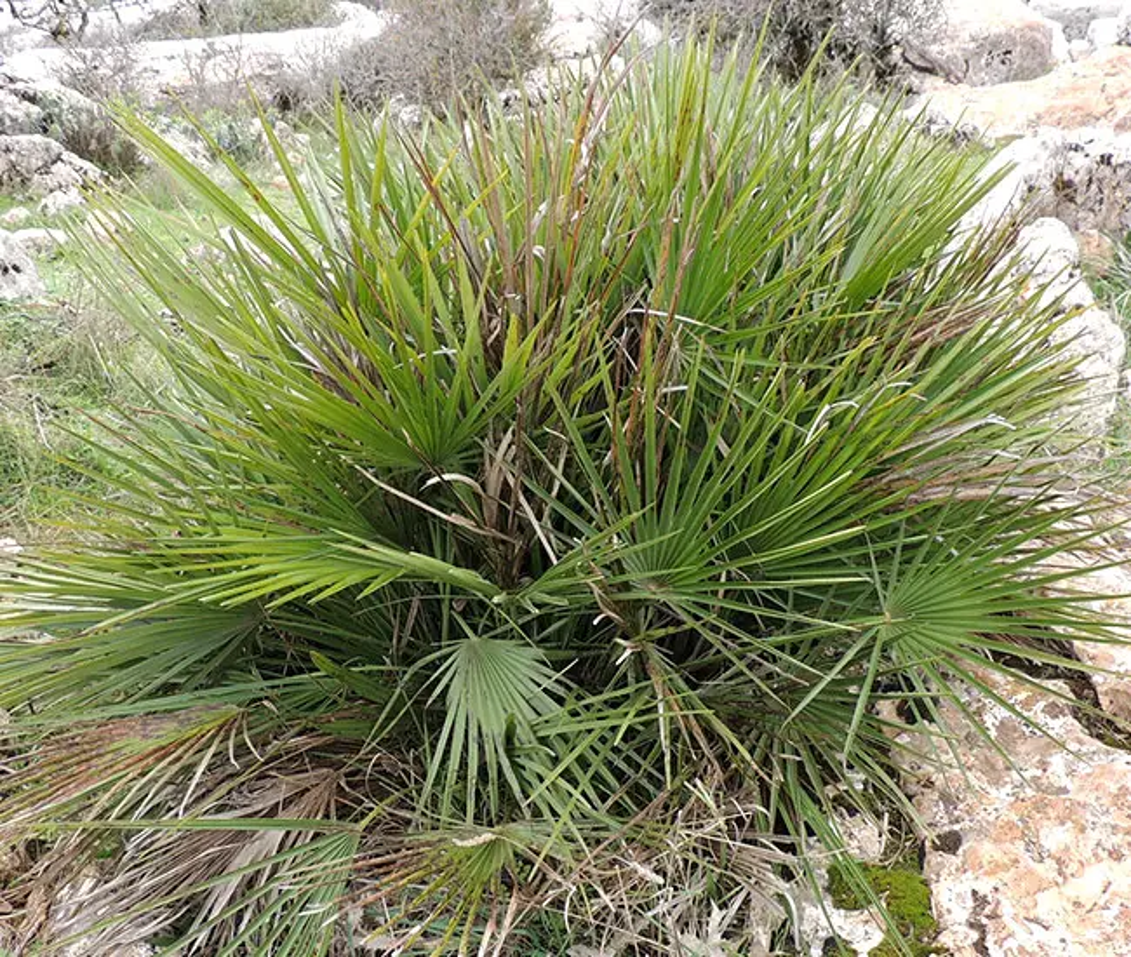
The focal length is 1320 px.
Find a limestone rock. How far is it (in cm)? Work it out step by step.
Location: (1077, 324)
Edges: (1041, 220), (1107, 432)
Span in pixels = √((1107 − 1041)² + (432 − 220)²) = 222 px
True span ≈ 38.0 cm
Distance = focal length × true span / span in pixels = 1320 × 38.0 / 222 = 225.9 cm
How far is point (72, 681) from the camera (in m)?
1.37
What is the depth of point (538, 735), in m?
1.31
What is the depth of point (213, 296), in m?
1.36
